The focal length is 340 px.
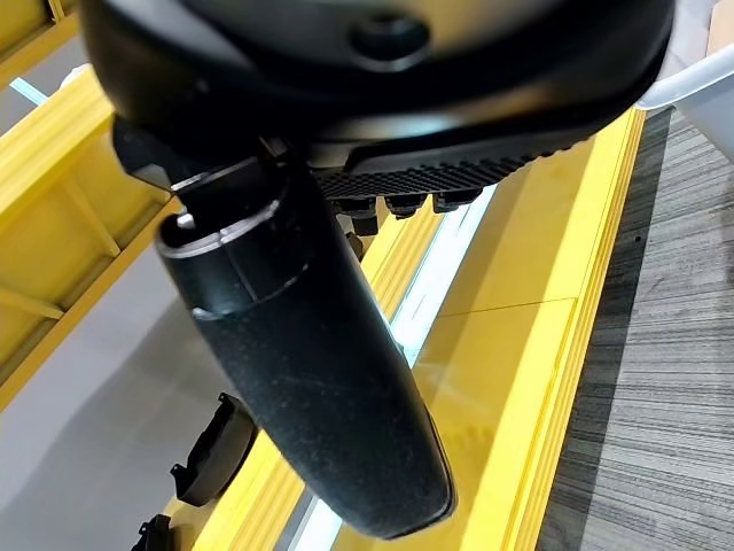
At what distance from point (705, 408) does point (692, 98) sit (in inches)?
19.43

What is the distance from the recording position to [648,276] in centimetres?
78.3

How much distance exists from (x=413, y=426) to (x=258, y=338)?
5.2 centimetres

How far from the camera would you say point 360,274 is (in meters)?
0.09

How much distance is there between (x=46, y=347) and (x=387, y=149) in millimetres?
593

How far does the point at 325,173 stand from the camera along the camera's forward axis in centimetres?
7.7

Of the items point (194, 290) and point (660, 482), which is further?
point (660, 482)

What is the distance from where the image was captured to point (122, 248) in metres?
0.51

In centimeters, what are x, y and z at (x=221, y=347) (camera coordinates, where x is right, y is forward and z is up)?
(-3.2, 7.8, -1.4)

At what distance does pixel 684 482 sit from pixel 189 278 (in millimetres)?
764

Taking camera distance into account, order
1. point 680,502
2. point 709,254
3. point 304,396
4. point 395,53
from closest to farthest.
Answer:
point 395,53 → point 304,396 → point 680,502 → point 709,254

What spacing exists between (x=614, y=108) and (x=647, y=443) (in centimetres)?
76.2

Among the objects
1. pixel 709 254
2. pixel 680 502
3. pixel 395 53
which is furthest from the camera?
pixel 709 254

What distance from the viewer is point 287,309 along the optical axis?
0.249 ft

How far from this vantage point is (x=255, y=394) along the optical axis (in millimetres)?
84

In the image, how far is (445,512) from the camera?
0.373ft

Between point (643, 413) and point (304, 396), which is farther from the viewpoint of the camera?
point (643, 413)

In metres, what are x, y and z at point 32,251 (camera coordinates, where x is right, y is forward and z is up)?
(-0.371, 0.387, 0.036)

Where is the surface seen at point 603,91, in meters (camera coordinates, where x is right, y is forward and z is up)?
(0.042, 0.061, 0.034)

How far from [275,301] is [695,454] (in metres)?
0.76

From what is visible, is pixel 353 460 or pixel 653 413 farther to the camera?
pixel 653 413

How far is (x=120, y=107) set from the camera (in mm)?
64

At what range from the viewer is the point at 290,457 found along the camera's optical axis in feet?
0.31
